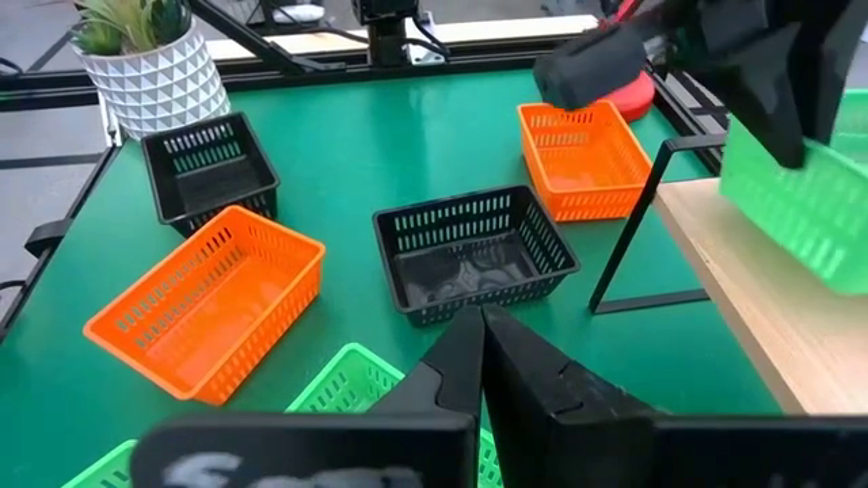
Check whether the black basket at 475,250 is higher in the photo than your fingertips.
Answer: Yes.
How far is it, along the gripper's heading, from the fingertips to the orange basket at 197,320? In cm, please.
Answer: About 23.4 centimetres along the axis.
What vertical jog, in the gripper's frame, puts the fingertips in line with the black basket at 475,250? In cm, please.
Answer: The up/down offset of the black basket at 475,250 from the tool axis, in gripper coordinates, is 9.6 centimetres down.
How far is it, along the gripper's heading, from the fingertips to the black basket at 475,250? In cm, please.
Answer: About 30.4 centimetres along the axis.
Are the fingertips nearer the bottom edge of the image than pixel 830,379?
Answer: No.
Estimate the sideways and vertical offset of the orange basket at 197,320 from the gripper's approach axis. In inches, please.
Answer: It's 8.5 inches to the left and 5.3 inches down.
